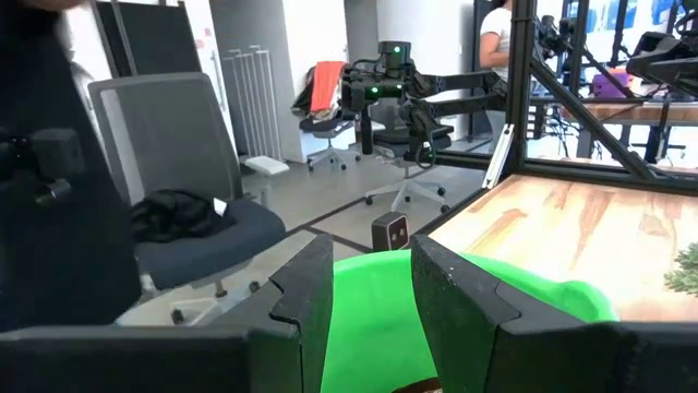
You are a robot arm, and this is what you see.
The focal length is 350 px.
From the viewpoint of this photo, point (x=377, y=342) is 0.224 meters away.
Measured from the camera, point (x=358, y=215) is 2.681 meters away.
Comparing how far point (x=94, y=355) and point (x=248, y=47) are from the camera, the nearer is point (x=94, y=355).
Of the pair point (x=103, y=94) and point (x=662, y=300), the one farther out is point (x=103, y=94).
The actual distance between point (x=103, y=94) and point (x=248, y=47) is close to 3.378 meters.
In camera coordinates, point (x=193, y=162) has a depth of 1.270 meters.
